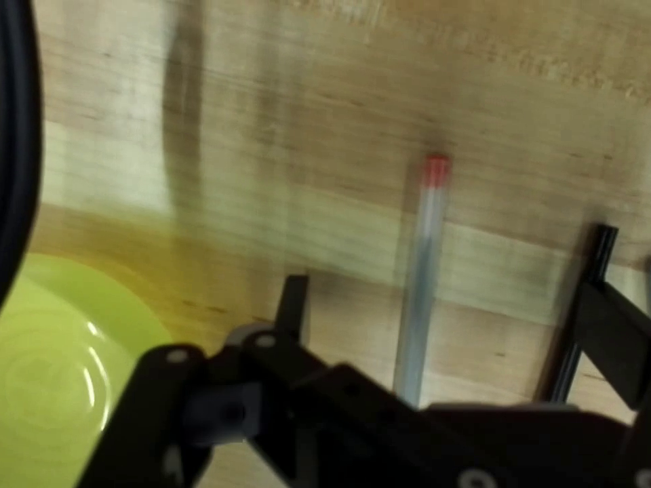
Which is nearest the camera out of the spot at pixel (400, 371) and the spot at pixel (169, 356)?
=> the spot at pixel (169, 356)
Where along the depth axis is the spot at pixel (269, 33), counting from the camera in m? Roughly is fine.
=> roughly 0.16 m
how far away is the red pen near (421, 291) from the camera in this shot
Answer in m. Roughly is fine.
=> roughly 0.17 m
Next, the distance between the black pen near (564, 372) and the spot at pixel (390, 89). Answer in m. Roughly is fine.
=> roughly 0.11 m
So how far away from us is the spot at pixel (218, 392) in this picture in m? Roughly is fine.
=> roughly 0.11 m
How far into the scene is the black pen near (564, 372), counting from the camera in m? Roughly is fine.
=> roughly 0.17 m
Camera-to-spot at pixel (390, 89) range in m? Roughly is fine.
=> roughly 0.16 m
